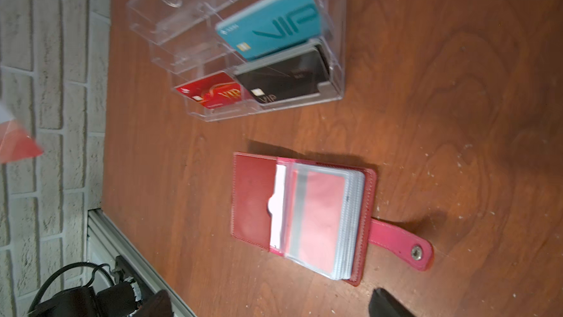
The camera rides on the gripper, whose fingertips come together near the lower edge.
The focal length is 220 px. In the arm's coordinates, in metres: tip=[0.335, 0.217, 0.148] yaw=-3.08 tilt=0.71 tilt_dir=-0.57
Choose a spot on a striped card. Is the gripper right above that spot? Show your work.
Striped card: at (318, 217)
Spot straight below the gripper: (344, 229)
Offset right in the picture ≈ -0.025 m
Offset up in the picture ≈ 0.008 m
Picture right, in the arm's axes = (cos(yaw), sin(yaw)) = (cos(-3.08), sin(-3.08)) = (-0.998, -0.062)
Picture up, in the arm's axes = (-sin(yaw), cos(yaw)) = (0.062, -0.998)
Move = offset right × picture right + offset up × picture up = -0.025 × (-0.998, -0.062) + 0.008 × (0.062, -0.998) = (0.025, -0.006) m
New position = tip + move = (0.335, 0.217) + (0.025, -0.006) = (0.360, 0.211) m
Distance to move = √(0.025² + (-0.006)²) = 0.026 m
Lined up (within 0.02 m)? 0.026 ≥ 0.02, so no
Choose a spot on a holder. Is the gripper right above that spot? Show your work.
Holder: at (254, 204)
Spot straight below the gripper: (344, 229)
Offset right in the picture ≈ -0.105 m
Offset up in the picture ≈ 0.010 m
Picture right, in the arm's axes = (cos(yaw), sin(yaw)) = (cos(-3.08), sin(-3.08)) = (-0.998, -0.062)
Picture up, in the arm's axes = (-sin(yaw), cos(yaw)) = (0.062, -0.998)
Move = offset right × picture right + offset up × picture up = -0.105 × (-0.998, -0.062) + 0.010 × (0.062, -0.998) = (0.105, -0.003) m
New position = tip + move = (0.335, 0.217) + (0.105, -0.003) = (0.440, 0.214) m
Distance to move = √(0.105² + (-0.003)²) = 0.105 m
Lined up (within 0.02 m)? 0.105 ≥ 0.02, so no
